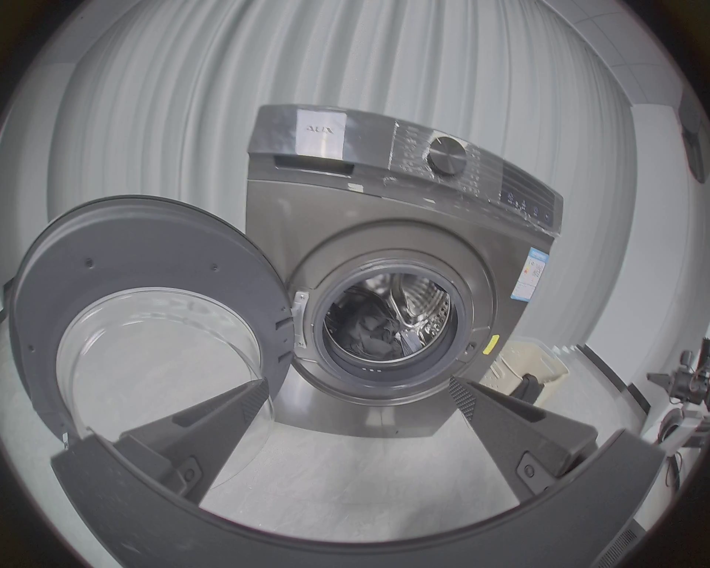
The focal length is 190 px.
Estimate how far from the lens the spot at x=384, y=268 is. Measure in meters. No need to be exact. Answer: approximately 0.31m
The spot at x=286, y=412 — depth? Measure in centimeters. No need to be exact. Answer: approximately 50cm
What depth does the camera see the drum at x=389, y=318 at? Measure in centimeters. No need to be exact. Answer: approximately 67cm
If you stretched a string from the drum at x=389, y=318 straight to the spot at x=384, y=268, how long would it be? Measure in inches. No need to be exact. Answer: approximately 16in
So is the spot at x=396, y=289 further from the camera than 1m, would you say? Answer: no
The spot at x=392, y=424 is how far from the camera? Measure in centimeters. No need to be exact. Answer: approximately 51cm
